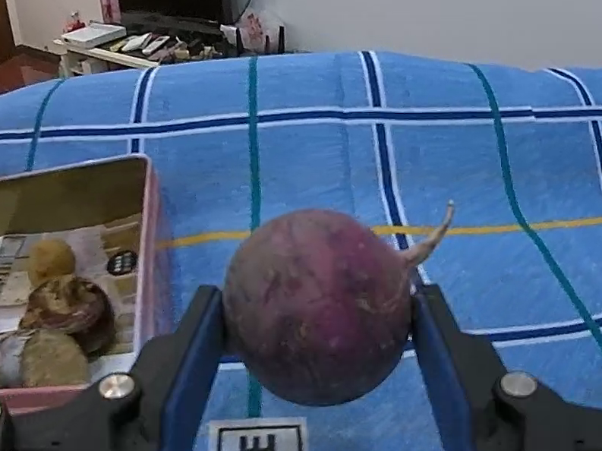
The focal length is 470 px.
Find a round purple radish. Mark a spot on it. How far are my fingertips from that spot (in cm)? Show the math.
Where the fingertips would meet: pixel (318, 300), depth ≈ 13.1 cm
Round purple radish: pixel (320, 306), depth ≈ 9.9 cm
Ahead = object depth − fingertip depth = 9.9 − 13.1 = -3.2 cm
Right of the fingertips ≈ 0.1 cm
Down from the fingertips ≈ -0.7 cm
Distance = √(ahead² + right² + down²) = √((-3.2)² + 0.1² + (-0.7)²) = 3.3 cm
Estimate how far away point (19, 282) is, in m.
0.217
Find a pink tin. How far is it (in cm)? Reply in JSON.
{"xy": [149, 222], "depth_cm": 19.9}
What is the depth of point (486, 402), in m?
0.072
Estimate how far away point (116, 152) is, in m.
0.281
